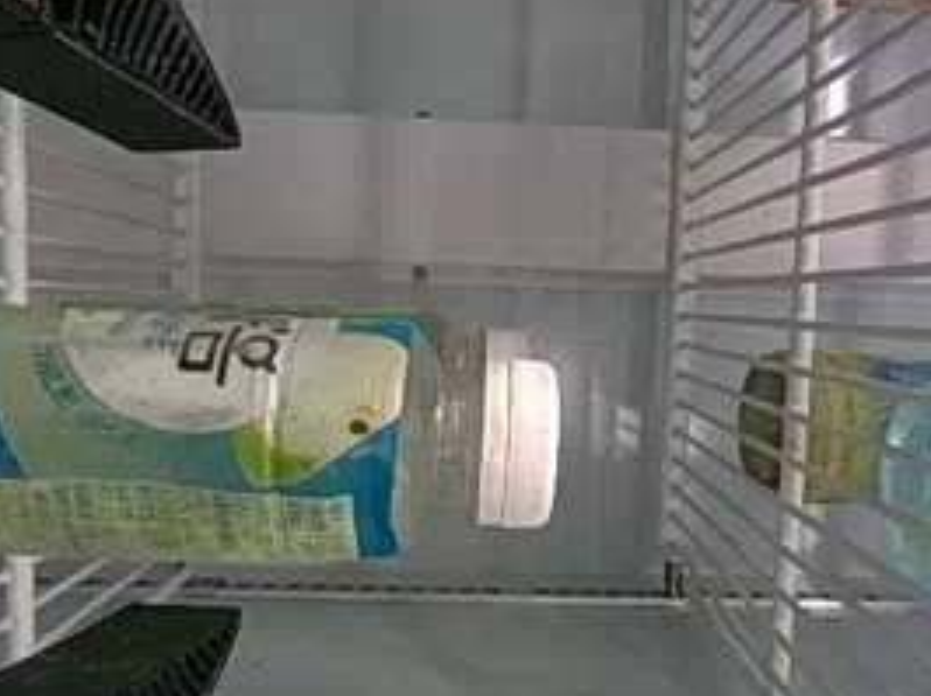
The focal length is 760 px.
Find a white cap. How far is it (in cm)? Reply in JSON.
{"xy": [519, 417], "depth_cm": 17.1}
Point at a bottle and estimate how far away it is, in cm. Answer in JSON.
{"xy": [201, 435], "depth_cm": 15.3}
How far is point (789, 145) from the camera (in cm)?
28.8
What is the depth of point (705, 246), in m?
0.441
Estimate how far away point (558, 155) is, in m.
0.437
